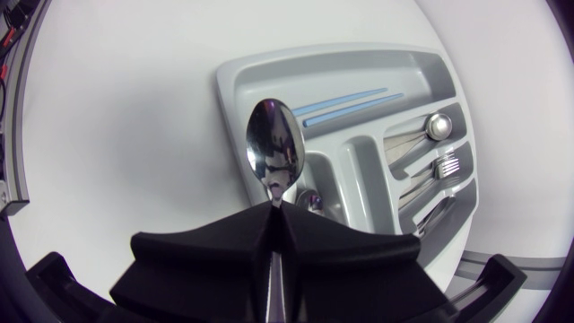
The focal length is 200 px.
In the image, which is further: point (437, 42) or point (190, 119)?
point (437, 42)

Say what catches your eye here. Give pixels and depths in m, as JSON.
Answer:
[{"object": "spoon", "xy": [275, 152], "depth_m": 0.102}]

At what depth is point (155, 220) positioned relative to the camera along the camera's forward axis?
0.496 ft

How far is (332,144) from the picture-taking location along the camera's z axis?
0.535 ft

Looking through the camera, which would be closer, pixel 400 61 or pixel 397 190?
pixel 397 190

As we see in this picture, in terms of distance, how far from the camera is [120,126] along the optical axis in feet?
0.49

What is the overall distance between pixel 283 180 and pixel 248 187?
0.06m

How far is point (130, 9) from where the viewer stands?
0.524 feet

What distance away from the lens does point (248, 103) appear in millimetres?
188

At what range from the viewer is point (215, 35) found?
7.39 inches

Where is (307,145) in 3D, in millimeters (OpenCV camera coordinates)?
(22, -4, 158)

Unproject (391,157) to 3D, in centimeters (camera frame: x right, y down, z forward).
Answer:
(14.1, 0.8, 22.8)

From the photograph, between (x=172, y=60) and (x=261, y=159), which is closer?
(x=261, y=159)

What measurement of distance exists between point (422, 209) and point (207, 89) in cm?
29.5

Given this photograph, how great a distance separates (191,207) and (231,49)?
0.16 metres

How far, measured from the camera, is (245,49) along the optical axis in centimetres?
19.5

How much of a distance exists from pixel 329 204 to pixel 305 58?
134 mm

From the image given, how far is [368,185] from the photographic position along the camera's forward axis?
19.0cm
